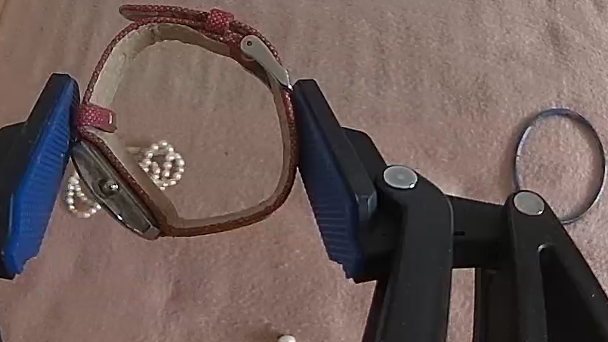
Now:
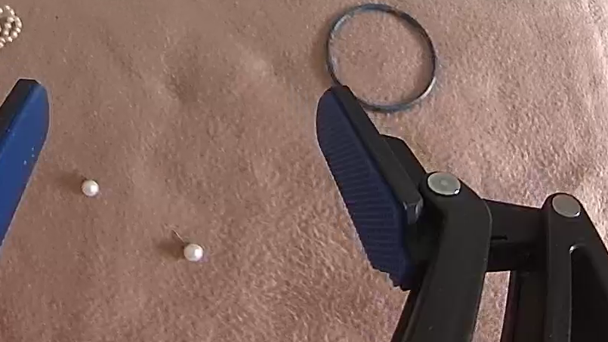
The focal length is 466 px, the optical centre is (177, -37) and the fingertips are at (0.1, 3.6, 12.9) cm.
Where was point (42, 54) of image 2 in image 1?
[215, 199]
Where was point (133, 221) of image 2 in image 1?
out of view
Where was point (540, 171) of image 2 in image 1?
out of view
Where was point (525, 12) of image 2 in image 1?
out of view
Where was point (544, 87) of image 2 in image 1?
out of view
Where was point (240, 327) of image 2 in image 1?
out of view
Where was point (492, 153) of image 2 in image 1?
out of view
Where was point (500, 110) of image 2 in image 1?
out of view
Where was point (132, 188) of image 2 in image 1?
[329, 336]
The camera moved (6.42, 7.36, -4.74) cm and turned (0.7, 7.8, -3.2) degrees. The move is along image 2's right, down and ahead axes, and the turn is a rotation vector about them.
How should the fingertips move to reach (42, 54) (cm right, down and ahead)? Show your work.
In image 1: (215, 199)
Lens distortion: too large to triangulate
Depth ≈ 27.1 cm
Right of the camera ≈ -8.2 cm
Down from the camera ≈ 5.6 cm
Offset = (right, down, depth) - fingertips = (-8.2, 5.6, 27.1) - (0.1, 3.6, 12.9) = (-8.3, 2.0, 14.2) cm
Would closing now pinch that exact spot? no
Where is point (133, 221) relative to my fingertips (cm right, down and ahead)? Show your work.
In image 1: out of view, so can't triangulate
Depth ≈ 20.4 cm
Right of the camera ≈ -2.2 cm
Down from the camera ≈ 12.8 cm
Offset = (right, down, depth) - fingertips = (-2.2, 12.8, 20.4) - (0.1, 3.6, 12.9) = (-2.3, 9.2, 7.5) cm
Would closing now pinch that exact spot? no
